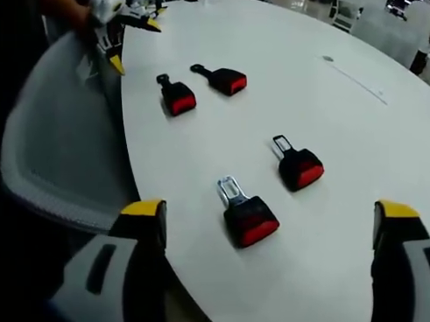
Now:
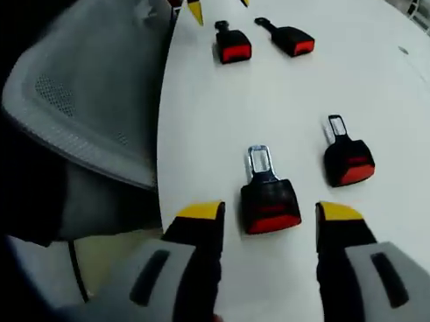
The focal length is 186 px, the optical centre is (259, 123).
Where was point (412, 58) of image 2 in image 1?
[337, 63]
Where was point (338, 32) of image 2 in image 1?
[265, 61]
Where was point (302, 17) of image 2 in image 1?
[231, 56]
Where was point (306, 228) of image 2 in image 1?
[285, 230]
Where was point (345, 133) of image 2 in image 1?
[290, 147]
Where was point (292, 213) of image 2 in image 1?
[270, 221]
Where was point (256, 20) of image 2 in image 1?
[191, 68]
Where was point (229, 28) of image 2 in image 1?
[171, 81]
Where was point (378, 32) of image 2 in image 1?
[302, 49]
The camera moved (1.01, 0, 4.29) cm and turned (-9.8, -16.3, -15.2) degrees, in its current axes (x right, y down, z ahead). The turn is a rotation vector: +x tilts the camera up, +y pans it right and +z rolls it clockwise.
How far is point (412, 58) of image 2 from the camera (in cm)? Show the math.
In image 1: (337, 63)
Lens distortion: too large to triangulate
Estimated depth ≈ 38.7 cm
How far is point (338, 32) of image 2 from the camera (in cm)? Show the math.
In image 1: (265, 61)
Lens distortion: too large to triangulate
Estimated depth ≈ 38.1 cm
